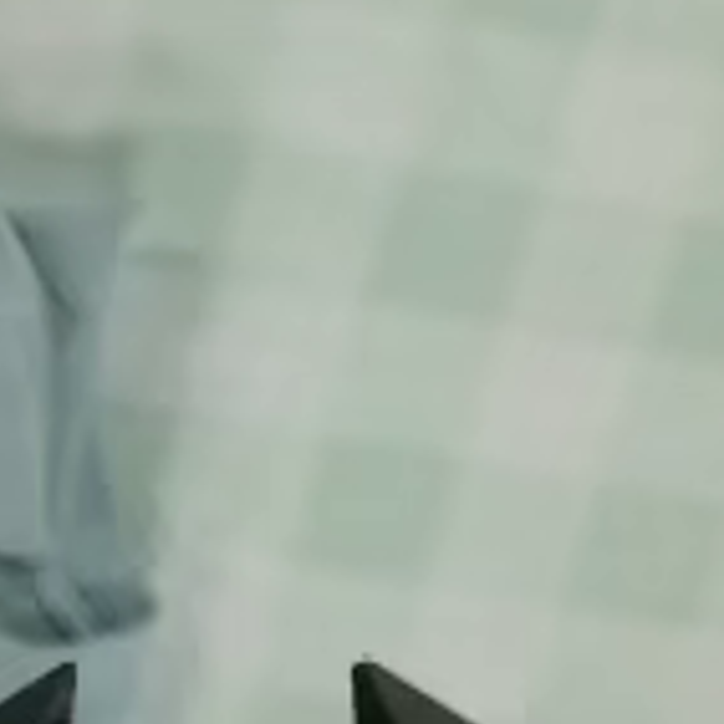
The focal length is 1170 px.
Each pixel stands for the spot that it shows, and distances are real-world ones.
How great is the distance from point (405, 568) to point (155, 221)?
0.122 metres

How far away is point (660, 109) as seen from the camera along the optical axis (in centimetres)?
34.2

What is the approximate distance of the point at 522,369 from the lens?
34.1 centimetres

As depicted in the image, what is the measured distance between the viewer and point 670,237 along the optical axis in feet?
1.130

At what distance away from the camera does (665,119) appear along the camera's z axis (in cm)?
34.3

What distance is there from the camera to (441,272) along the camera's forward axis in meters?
0.337

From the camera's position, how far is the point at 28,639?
1.077 feet

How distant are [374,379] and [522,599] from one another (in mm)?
78

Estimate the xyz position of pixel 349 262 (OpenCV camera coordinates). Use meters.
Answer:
(-0.004, -0.028, 0.334)

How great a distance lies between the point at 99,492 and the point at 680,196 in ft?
0.598

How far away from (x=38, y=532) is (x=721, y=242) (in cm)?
20.9

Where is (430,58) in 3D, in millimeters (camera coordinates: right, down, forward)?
(18, -83, 335)

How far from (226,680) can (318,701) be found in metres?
0.028

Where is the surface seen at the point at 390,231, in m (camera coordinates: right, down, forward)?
(0.007, -0.036, 0.335)

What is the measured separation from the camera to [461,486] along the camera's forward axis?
34.1cm

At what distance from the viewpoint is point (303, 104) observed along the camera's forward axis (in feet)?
1.087

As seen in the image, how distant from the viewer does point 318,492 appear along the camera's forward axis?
336 millimetres

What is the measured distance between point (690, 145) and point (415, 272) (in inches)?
3.23
